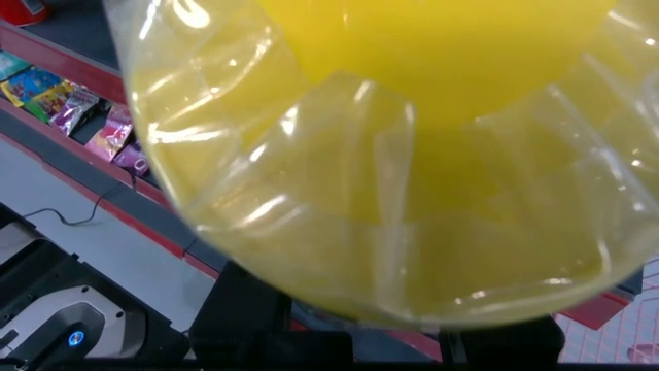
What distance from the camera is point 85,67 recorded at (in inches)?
17.97

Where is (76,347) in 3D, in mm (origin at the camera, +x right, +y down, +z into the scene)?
(-278, 180, 376)

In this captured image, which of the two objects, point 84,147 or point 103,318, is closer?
point 103,318

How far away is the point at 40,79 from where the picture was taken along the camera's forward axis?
106.2 centimetres

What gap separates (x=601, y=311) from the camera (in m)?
0.276

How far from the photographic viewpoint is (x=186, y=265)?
125.1 centimetres

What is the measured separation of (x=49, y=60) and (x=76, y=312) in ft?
1.195

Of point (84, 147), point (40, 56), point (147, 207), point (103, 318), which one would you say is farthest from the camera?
point (147, 207)

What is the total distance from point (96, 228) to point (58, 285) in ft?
3.703

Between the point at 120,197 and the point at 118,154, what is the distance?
0.504m

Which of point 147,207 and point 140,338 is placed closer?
point 140,338

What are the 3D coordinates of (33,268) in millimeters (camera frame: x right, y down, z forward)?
(-362, 101, 418)

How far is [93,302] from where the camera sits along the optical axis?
39.1 cm

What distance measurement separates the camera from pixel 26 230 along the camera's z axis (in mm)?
433

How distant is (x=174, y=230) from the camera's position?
1229 millimetres

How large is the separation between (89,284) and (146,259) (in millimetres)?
960

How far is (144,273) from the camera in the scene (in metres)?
1.255

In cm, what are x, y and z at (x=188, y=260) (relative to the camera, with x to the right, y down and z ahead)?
(-49.4, 26.6, 121.2)

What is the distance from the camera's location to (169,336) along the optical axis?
1.293 feet

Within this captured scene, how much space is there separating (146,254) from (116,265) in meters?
0.118

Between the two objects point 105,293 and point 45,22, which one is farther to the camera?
point 45,22

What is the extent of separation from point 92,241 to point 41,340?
115.6 cm

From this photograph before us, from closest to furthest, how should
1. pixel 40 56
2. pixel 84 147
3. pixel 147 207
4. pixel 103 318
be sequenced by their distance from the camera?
pixel 103 318, pixel 40 56, pixel 84 147, pixel 147 207
